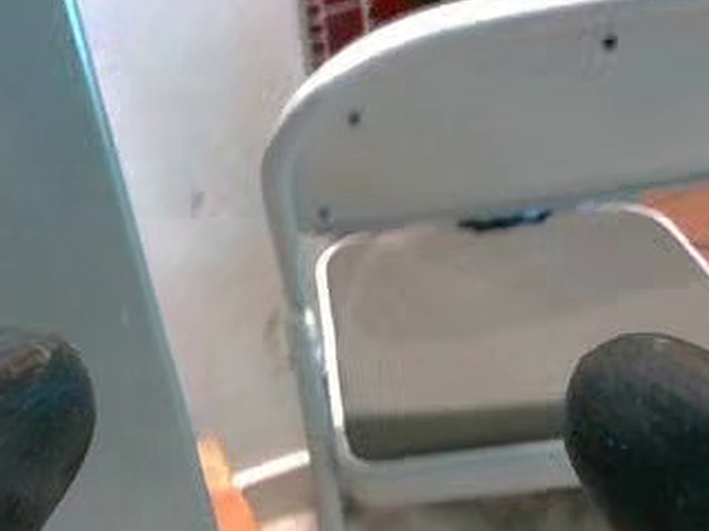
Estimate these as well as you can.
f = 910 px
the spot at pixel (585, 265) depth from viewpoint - 91.6 centimeters
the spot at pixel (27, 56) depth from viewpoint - 47.5 centimeters
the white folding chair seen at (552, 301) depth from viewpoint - 87.0 centimeters
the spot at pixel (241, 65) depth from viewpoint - 95.3 centimeters
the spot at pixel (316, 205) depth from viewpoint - 63.2 centimeters
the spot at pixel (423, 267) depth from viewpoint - 94.4 centimeters
